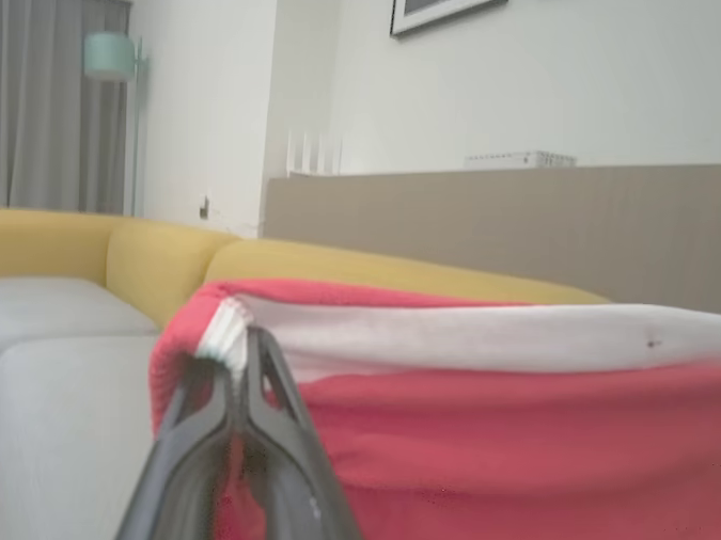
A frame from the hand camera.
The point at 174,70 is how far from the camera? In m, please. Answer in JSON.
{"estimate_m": 2.695}
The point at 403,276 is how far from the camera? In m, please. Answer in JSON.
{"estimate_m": 1.034}
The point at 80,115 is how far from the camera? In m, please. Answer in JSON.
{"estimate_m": 3.230}
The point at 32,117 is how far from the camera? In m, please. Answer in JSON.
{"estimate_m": 3.032}
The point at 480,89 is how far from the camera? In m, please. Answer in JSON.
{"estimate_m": 1.620}
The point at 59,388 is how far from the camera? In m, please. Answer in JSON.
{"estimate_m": 0.958}
